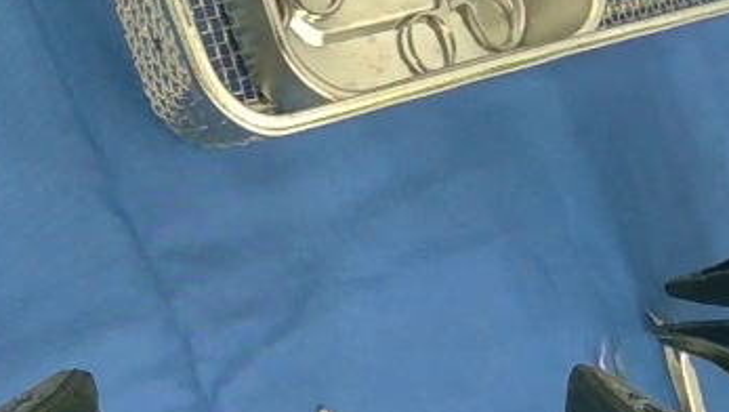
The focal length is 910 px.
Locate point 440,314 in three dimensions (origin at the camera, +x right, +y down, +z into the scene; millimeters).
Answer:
(32, 46, 385)

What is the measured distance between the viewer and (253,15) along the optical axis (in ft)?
1.020

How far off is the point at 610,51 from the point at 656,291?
0.392 feet

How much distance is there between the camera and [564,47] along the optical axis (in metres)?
0.353

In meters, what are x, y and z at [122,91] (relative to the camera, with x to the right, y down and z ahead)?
(-0.089, -0.041, 0.334)

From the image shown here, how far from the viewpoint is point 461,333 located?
1.277ft

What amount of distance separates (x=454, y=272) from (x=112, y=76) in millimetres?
162

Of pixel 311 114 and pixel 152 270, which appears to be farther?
pixel 152 270

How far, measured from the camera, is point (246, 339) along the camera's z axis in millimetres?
341

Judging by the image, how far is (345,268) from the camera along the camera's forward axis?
0.366 meters

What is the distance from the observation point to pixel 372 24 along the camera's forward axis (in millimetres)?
384

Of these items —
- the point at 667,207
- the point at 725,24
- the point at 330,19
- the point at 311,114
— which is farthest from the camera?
the point at 725,24

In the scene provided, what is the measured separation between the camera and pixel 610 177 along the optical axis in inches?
17.40

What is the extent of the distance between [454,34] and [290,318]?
14.7 cm

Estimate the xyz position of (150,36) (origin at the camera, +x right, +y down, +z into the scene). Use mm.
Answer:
(-71, -55, 301)

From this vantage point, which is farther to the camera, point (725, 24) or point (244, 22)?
point (725, 24)

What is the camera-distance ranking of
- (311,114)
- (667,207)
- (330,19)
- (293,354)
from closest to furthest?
(311,114)
(293,354)
(330,19)
(667,207)

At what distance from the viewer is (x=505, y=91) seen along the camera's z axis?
41.9cm

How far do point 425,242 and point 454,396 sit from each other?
6.6 cm

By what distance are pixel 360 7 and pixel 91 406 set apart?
0.269 metres

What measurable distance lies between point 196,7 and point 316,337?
136 millimetres

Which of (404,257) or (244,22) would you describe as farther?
(404,257)

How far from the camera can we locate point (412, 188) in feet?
1.271
